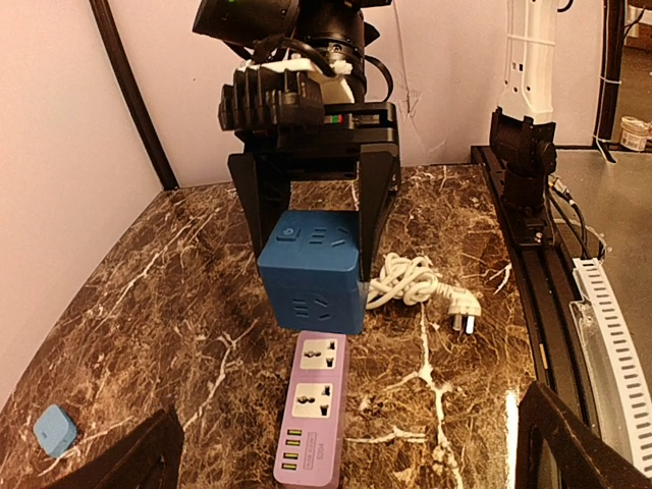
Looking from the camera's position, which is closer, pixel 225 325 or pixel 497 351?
pixel 497 351

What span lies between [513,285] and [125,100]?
0.855 m

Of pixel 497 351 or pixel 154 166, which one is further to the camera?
pixel 154 166

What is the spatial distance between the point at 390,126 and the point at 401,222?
1.071 feet

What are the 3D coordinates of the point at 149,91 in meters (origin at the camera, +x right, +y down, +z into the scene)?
(-0.397, -0.364, 0.704)

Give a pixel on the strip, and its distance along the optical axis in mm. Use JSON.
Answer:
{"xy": [317, 409], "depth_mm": 280}

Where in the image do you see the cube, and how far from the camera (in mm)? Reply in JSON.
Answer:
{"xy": [311, 269], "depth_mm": 191}

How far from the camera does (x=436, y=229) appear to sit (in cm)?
47.4

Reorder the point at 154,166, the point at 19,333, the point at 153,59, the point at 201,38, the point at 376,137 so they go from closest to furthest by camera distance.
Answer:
the point at 376,137 → the point at 19,333 → the point at 201,38 → the point at 153,59 → the point at 154,166

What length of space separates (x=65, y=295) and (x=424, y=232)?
641mm

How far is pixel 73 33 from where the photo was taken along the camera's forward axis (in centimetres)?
51.7

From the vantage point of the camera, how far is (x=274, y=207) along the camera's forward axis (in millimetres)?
226

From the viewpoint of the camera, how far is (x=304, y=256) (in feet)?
0.654

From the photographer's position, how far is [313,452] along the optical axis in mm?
249

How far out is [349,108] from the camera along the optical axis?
0.612 feet

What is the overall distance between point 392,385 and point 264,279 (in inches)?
7.37

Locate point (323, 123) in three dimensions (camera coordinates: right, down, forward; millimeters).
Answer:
(3, -63, 172)

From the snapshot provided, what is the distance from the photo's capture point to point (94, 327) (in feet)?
1.504

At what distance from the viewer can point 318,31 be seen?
0.206 metres
